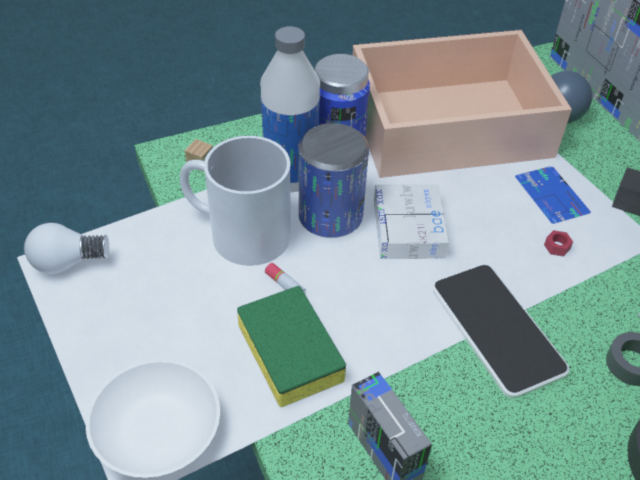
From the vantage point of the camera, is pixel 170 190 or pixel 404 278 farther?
pixel 170 190

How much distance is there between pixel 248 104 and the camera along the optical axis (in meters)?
2.25

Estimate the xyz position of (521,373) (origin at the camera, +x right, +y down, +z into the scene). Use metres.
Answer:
(0.194, 0.128, 0.761)

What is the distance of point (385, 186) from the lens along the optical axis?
0.90m

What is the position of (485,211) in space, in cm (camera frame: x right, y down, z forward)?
(19.2, -3.3, 91.8)

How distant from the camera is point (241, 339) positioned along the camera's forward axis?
79.0 centimetres

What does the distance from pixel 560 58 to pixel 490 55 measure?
125mm

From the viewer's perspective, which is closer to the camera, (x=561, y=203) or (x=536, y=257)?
(x=536, y=257)

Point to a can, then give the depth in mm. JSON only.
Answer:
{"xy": [332, 179], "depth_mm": 812}

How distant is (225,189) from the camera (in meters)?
0.78

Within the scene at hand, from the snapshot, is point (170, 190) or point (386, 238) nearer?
point (386, 238)

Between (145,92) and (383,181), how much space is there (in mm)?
1495

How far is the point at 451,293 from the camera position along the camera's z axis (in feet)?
2.71

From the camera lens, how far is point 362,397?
670mm

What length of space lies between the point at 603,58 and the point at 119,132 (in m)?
1.46

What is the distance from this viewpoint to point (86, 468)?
1.50m

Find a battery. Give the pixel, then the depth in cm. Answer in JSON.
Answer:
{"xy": [281, 277], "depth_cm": 82.7}

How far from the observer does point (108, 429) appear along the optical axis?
70.8 centimetres

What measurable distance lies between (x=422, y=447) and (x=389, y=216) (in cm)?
30.2
